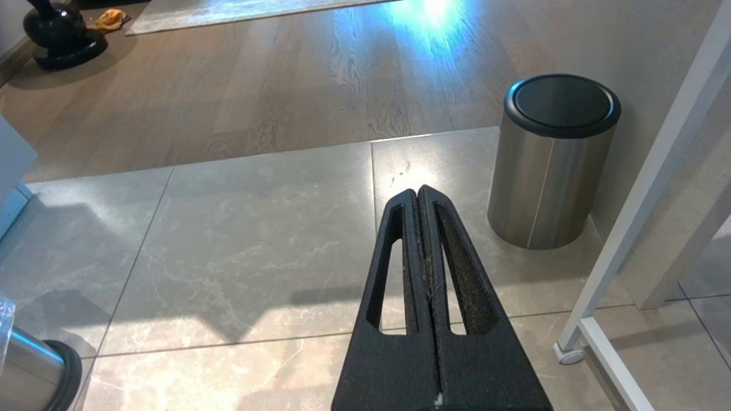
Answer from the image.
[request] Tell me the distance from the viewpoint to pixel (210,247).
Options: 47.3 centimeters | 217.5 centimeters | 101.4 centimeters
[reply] 101.4 centimeters
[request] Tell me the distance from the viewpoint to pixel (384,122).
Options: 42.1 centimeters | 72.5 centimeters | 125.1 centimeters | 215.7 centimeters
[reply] 125.1 centimeters
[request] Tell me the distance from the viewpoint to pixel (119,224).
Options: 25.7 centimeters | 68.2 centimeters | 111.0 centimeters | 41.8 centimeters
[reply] 111.0 centimeters
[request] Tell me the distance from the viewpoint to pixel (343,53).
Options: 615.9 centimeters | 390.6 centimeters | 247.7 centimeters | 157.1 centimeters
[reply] 157.1 centimeters
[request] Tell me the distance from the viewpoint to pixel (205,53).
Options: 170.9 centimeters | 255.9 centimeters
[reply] 170.9 centimeters
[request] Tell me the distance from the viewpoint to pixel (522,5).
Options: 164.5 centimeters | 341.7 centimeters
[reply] 164.5 centimeters
